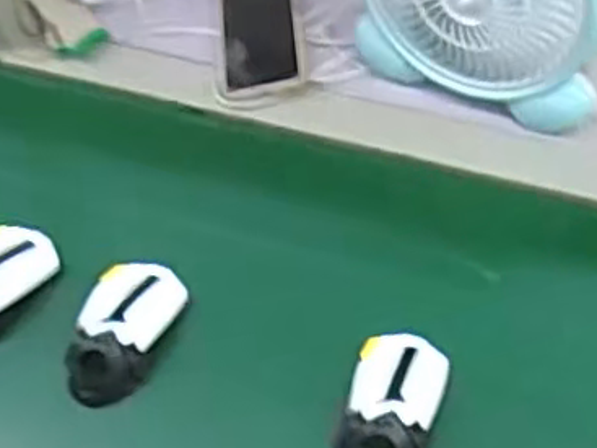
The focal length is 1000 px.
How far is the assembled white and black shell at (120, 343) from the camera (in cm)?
78.6
